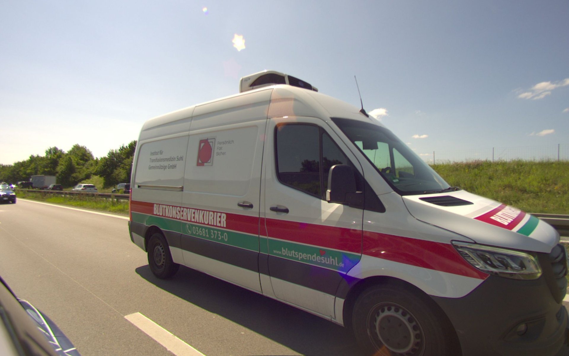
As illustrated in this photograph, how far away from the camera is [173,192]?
4.23 metres

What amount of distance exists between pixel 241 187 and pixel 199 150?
0.84 m

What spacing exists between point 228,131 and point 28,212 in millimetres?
17107

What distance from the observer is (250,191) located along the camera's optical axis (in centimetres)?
366

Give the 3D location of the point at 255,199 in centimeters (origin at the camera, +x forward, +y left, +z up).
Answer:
(349, 29, -26)

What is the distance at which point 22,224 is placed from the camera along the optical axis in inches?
436

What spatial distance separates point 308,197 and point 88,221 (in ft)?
37.5

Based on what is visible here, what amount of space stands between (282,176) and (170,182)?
72.6 inches

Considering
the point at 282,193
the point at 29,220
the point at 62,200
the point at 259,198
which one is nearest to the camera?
the point at 259,198

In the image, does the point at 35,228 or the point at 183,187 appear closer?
the point at 183,187

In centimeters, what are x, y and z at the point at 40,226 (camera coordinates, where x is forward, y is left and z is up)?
(1023, 830, -167)

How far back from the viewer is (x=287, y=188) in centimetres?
422

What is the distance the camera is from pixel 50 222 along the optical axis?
11567 millimetres

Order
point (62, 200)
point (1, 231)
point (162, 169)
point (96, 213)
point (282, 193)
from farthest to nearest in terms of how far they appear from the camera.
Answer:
point (62, 200) > point (96, 213) > point (1, 231) > point (162, 169) > point (282, 193)

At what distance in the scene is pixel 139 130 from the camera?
205 inches

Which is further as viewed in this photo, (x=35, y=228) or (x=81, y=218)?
(x=81, y=218)

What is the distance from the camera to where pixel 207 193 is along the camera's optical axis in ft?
15.1

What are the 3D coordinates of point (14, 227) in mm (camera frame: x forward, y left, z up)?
(10225, 9176, -1695)

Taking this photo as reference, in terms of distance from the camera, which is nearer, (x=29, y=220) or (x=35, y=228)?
(x=35, y=228)

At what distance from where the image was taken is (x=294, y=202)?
3.59m

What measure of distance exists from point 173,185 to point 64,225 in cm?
862

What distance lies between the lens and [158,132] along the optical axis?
4.79m

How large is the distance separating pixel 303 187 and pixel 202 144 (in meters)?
1.70
